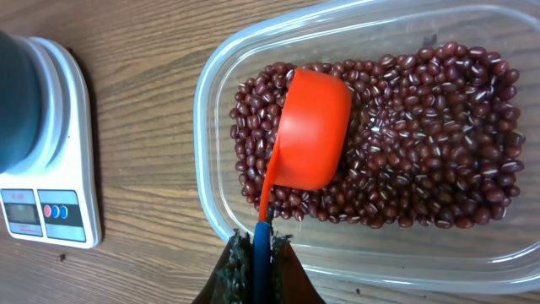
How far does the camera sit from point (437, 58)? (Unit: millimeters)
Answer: 136
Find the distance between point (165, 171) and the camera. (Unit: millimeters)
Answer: 249
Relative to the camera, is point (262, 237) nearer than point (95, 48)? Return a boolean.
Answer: true
